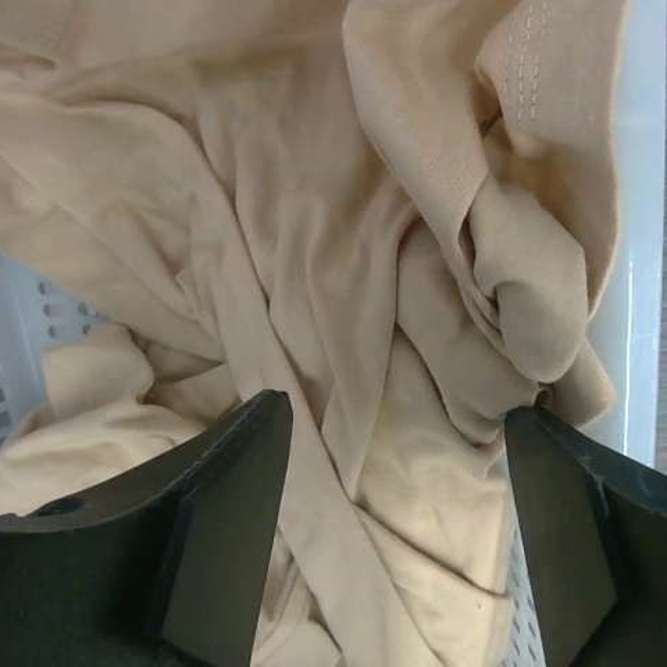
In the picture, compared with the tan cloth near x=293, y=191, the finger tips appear lower.
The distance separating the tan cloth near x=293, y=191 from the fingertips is 7.5 centimetres.
